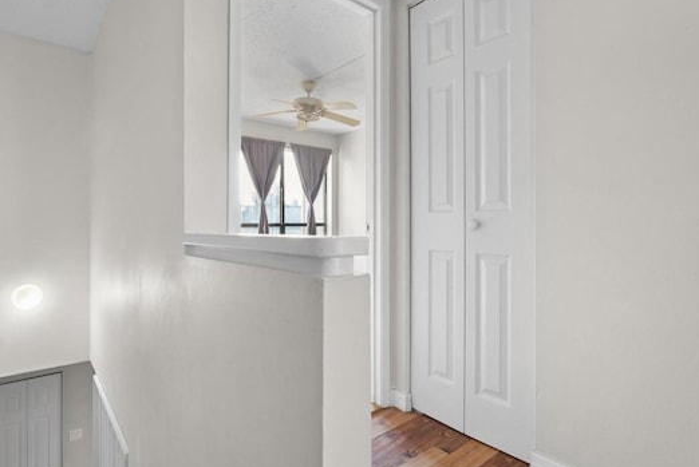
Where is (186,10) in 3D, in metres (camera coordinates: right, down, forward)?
(-0.51, -0.70, 1.19)

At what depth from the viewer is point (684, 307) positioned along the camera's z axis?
1302 mm

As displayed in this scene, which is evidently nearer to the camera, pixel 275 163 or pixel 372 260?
pixel 372 260

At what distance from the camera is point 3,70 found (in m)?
2.51

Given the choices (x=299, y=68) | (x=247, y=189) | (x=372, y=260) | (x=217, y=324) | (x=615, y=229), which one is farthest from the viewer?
(x=247, y=189)

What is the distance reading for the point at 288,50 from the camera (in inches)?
125

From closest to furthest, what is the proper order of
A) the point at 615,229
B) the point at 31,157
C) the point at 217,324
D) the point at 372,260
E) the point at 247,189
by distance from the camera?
the point at 217,324 → the point at 615,229 → the point at 372,260 → the point at 31,157 → the point at 247,189

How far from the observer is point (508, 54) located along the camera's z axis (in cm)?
175

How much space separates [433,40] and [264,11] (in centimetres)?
116

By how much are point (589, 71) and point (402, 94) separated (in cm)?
90

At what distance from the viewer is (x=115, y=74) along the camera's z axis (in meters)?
2.08

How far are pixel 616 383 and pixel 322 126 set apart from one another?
17.0 feet

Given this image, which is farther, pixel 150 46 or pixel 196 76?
pixel 150 46

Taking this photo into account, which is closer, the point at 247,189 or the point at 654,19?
the point at 654,19

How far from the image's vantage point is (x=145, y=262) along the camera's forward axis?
159 cm

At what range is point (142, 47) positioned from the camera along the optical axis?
159 cm

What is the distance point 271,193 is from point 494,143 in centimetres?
452

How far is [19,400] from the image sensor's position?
3.05 metres

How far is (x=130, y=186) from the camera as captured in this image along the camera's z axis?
5.85ft

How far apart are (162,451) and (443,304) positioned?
53.7 inches

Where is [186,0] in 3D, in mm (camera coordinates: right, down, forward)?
(-514, -734, 1189)

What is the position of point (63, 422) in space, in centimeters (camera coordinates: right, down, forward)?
(-243, 160, 322)

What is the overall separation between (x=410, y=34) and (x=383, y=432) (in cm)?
205
